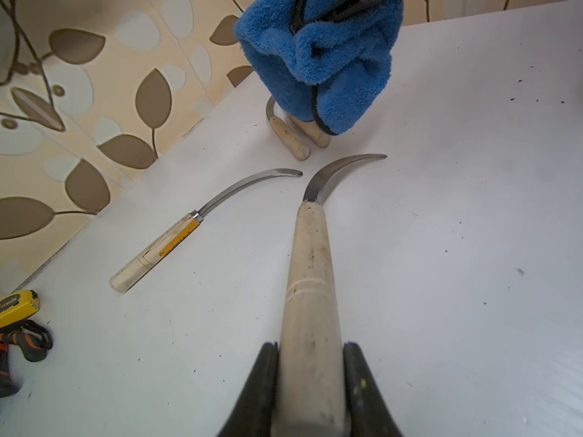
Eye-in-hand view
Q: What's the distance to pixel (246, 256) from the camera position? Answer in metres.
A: 0.290 metres.
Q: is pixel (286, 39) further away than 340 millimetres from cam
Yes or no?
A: No.
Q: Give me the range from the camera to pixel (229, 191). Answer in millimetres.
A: 385 millimetres.
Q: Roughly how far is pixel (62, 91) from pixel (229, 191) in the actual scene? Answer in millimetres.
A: 373 millimetres.
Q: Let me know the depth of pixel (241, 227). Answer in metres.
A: 0.323 metres.
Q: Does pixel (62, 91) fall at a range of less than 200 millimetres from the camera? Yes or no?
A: No.
